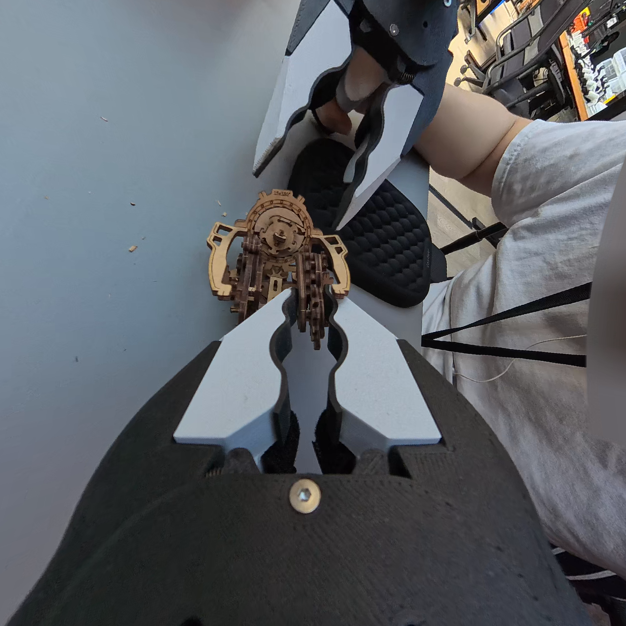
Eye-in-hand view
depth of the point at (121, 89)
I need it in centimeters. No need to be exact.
about 16 cm
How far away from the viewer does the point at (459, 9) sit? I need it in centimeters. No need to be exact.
about 312 cm
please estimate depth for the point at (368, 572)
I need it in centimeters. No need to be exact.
about 4 cm
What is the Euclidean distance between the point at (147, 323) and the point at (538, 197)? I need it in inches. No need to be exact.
about 17 in
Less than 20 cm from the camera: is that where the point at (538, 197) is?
no
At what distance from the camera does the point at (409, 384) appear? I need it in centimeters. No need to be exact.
about 8 cm
